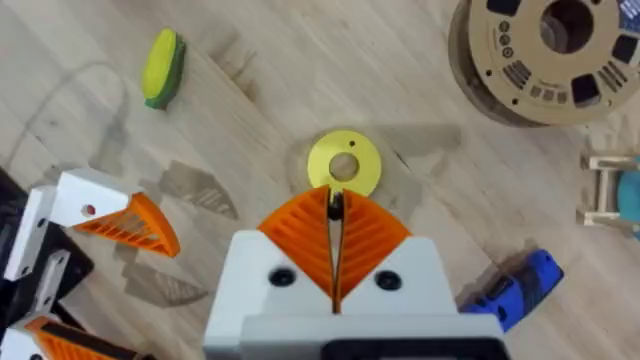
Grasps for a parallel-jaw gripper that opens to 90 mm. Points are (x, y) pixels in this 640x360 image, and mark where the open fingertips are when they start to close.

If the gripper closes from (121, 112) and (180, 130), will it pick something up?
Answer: No

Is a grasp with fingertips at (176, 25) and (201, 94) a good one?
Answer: No

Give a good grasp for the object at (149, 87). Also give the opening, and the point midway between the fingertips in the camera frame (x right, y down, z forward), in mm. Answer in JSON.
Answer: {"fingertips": [[144, 64], [187, 77]], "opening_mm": 54, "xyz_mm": [-189, -124, 437]}

